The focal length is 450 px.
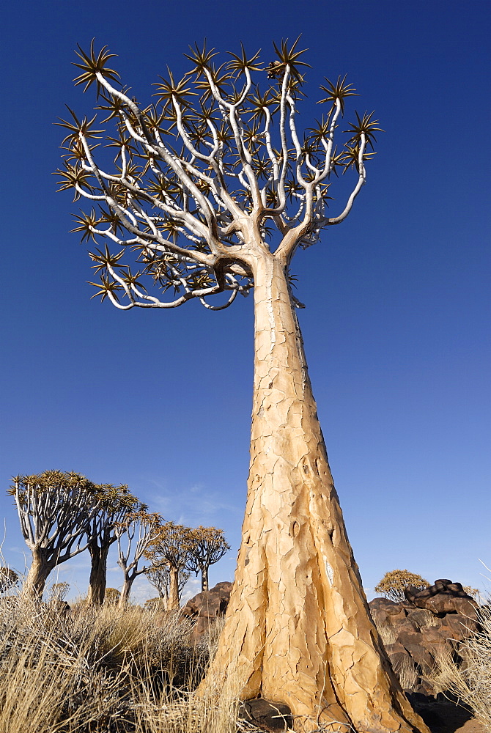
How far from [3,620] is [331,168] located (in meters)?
8.32

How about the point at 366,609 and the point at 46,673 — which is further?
the point at 366,609

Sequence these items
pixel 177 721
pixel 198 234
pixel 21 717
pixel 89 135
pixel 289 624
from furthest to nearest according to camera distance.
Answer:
1. pixel 89 135
2. pixel 198 234
3. pixel 289 624
4. pixel 177 721
5. pixel 21 717

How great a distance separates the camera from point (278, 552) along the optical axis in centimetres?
427

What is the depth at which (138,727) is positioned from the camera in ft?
9.20

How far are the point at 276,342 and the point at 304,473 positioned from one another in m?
1.66

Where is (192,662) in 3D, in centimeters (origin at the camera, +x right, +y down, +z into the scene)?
(-71, 395, 598)

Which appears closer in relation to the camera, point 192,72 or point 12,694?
point 12,694

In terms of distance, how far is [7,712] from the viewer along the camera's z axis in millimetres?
2549

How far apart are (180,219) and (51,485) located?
12.9 meters

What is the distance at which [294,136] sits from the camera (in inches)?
317

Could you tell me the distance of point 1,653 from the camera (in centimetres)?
351

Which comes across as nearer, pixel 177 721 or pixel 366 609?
pixel 177 721

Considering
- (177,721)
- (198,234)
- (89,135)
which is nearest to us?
(177,721)

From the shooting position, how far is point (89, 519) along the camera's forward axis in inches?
687

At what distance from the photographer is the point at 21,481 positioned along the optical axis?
55.2ft

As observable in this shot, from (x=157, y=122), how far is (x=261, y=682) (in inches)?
330

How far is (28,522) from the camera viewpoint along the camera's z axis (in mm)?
15914

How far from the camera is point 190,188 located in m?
6.69

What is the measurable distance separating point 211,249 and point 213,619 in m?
8.97

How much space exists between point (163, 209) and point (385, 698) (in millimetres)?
6763

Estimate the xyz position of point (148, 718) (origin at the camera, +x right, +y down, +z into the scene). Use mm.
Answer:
(-618, 2241, 2848)

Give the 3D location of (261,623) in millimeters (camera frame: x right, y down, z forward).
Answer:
(145, 2359, 4109)
